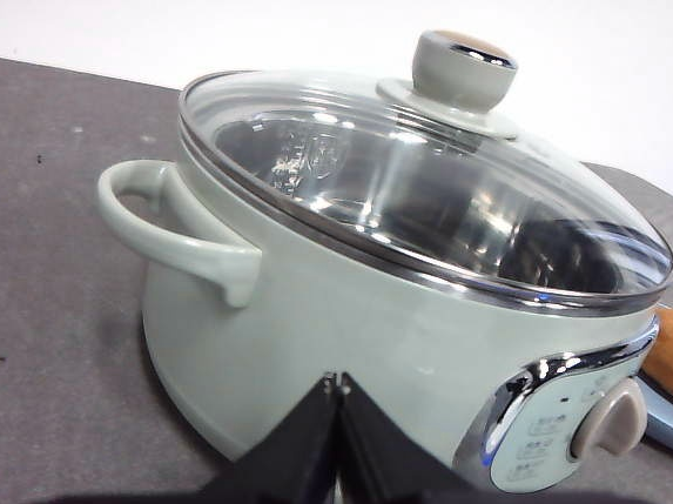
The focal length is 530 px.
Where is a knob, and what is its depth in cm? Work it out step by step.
Position in the image: (613, 425)
Edges: (579, 458), (643, 398)
Apparent size = √((643 - 579)² + (458 - 398)²) = 88 px
Actual size ≈ 3.8 cm
Depth = focal length · actual size / apparent size = 530 · 3.8 / 88 = 22.9 cm
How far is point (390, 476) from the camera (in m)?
0.083
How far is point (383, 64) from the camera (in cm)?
80.6
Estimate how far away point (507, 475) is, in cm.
21.6
